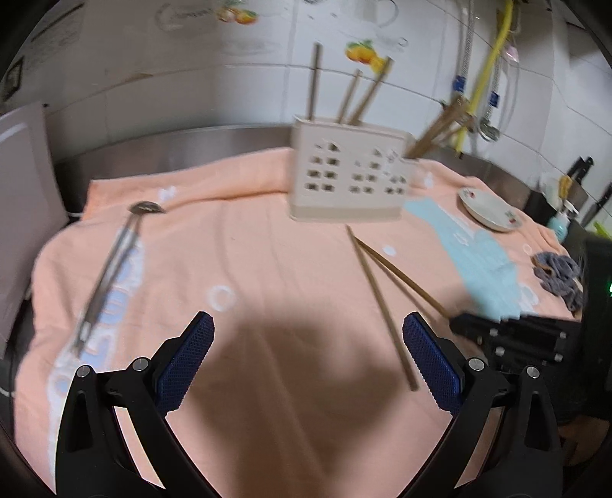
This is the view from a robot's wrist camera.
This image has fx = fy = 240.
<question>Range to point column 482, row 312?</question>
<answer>The depth is 23.1 centimetres.</answer>
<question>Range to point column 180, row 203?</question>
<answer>The depth is 31.9 centimetres.</answer>
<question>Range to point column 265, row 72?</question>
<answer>The depth is 30.5 centimetres.</answer>
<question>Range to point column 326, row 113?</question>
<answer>The depth is 38.0 centimetres.</answer>
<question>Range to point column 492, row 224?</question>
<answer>The depth is 39.5 centimetres.</answer>
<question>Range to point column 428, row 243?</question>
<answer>The depth is 33.7 centimetres.</answer>
